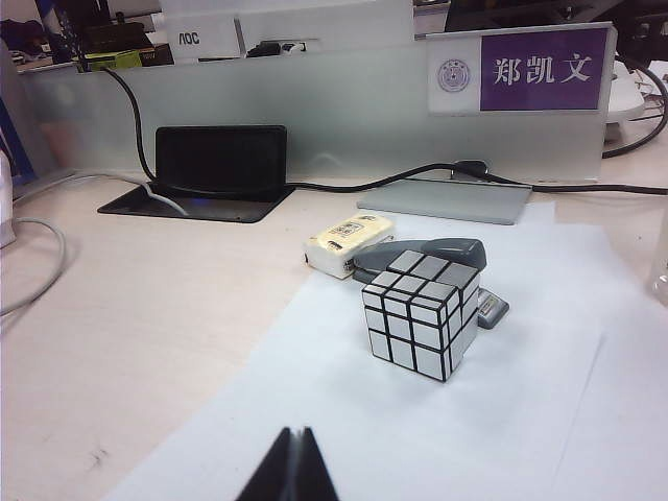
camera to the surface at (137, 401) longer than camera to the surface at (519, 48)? no
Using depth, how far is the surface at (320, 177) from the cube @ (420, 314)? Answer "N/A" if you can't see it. 16.6 in
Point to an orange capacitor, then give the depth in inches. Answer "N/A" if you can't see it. N/A
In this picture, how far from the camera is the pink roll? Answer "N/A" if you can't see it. N/A
